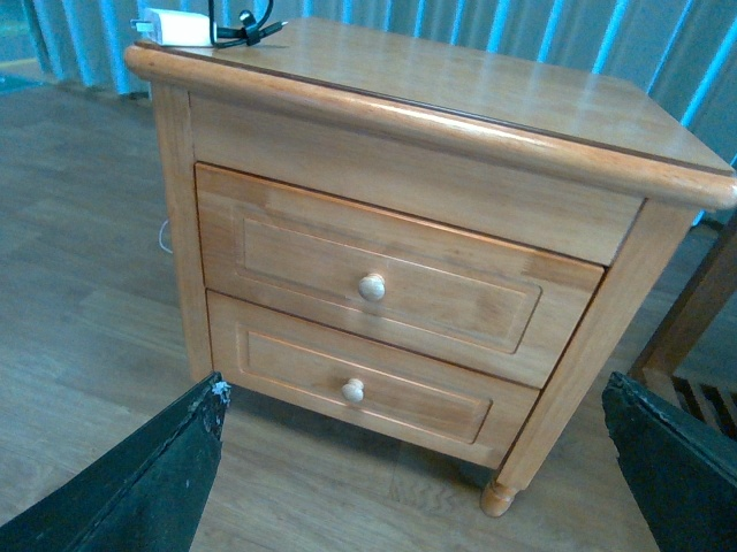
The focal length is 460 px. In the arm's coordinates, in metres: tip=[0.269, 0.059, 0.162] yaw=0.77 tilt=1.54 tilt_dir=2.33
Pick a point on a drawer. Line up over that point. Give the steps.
Drawer: pixel (380, 271)
Going straight down, the gripper lands: below the picture
Gap right in the picture ≈ 0.022 m
Gap up in the picture ≈ 0.297 m
Picture right, in the arm's axes = (cos(yaw), sin(yaw)) = (cos(0.77), sin(0.77)) = (0.718, 0.696)
Picture up, in the arm's axes = (-sin(yaw), cos(yaw)) = (-0.696, 0.718)
Move = gap right * picture right + gap up * picture up = 0.022 * (0.718, 0.696) + 0.297 * (-0.696, 0.718) = (-0.191, 0.229) m
Goal = tip + move = (0.269, 0.059) + (-0.191, 0.229) = (0.078, 0.288) m
Distance to move = sqrt((-0.191)^2 + 0.229^2) = 0.298 m
Lined up to begin with (within 0.02 m)? 0.298 >= 0.02, so no
